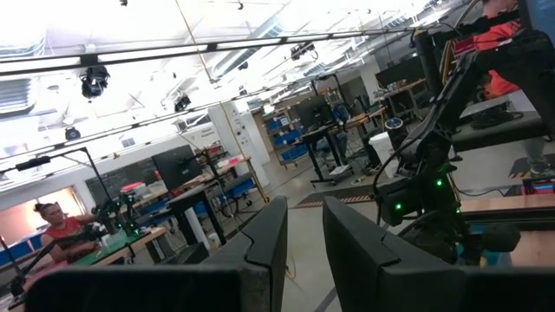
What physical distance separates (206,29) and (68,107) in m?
2.33

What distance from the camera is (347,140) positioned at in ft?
16.89

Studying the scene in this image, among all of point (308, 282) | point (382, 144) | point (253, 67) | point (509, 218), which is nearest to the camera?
point (509, 218)

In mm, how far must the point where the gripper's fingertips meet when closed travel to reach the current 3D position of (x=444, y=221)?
458

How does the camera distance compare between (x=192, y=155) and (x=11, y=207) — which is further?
(x=11, y=207)

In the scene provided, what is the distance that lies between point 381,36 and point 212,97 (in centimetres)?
344.8

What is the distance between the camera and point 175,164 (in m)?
3.15

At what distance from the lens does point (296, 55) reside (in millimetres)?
5405

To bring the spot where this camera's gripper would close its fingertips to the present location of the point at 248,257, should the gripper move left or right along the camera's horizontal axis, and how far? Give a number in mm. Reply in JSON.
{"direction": "left", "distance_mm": 17}

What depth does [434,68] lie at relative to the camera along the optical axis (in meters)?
1.03

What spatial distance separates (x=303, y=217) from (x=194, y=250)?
1754mm

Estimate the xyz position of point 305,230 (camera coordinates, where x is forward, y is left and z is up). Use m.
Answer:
(3.405, -0.311, -0.877)

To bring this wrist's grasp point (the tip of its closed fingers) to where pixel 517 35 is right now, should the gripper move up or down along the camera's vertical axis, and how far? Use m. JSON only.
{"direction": "up", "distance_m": 0.235}

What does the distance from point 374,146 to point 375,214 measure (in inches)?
46.32

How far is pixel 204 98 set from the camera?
5425 mm

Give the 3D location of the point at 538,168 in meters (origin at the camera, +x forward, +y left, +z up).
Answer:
(2.162, -2.008, -0.077)

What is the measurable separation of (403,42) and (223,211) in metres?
4.55

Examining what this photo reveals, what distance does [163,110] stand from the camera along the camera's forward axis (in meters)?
5.20

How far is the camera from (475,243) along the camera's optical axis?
45.8 cm

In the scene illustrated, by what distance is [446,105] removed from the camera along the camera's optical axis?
47.4cm

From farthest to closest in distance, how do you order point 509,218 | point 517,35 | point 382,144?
point 382,144 → point 509,218 → point 517,35

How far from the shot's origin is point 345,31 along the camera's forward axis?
200.67 inches

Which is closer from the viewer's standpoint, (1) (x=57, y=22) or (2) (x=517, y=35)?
(2) (x=517, y=35)

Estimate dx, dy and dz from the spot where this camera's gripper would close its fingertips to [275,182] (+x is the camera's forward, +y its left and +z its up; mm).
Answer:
(5927, 110, -491)

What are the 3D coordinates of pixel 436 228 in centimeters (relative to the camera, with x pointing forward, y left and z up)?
(47.1, -26.5, -11.8)

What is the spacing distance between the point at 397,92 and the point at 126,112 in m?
4.85

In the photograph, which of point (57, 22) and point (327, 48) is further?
point (327, 48)
